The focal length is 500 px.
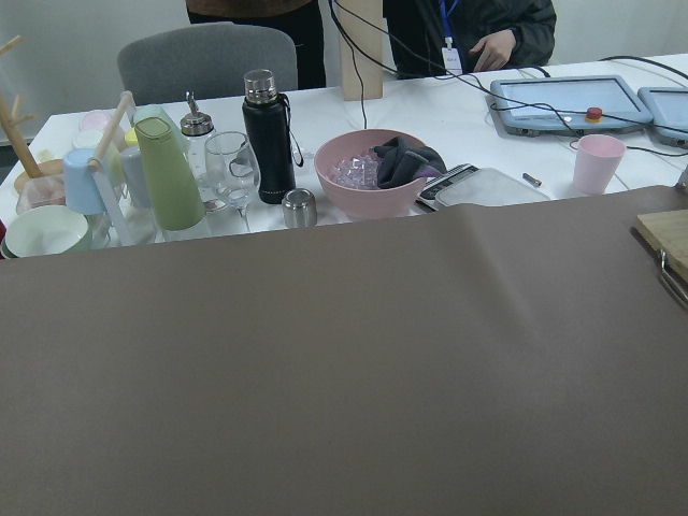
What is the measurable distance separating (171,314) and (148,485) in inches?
7.96

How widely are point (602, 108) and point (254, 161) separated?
2.574 feet

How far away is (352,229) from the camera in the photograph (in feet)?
2.245

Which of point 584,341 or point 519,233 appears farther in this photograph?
point 519,233

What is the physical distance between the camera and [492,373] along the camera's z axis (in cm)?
50.5

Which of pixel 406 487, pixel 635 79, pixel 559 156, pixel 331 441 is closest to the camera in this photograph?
pixel 406 487

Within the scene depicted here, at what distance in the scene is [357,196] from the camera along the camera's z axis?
76.3 centimetres

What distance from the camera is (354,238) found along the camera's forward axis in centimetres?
67.1

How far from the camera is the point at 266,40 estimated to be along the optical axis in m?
1.249

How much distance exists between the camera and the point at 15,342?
566 mm

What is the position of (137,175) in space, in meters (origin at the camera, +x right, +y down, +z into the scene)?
(-0.312, -0.128, 0.751)

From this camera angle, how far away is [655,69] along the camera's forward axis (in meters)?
1.219

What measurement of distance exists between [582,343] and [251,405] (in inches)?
13.73

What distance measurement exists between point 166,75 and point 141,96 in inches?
3.27

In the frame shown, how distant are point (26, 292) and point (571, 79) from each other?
116.2cm

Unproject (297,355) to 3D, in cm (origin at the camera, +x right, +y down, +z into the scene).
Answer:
(-5.1, 10.1, 53.4)

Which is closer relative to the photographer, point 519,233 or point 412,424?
point 412,424

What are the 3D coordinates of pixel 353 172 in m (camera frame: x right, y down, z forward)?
(0.014, -0.151, 0.854)

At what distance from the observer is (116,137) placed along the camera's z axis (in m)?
0.788

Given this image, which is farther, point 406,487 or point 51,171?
point 51,171

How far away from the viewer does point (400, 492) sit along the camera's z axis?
42.3 centimetres

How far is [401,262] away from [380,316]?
93mm

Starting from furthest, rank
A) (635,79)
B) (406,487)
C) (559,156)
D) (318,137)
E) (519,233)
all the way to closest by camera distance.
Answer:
1. (635,79)
2. (318,137)
3. (559,156)
4. (519,233)
5. (406,487)
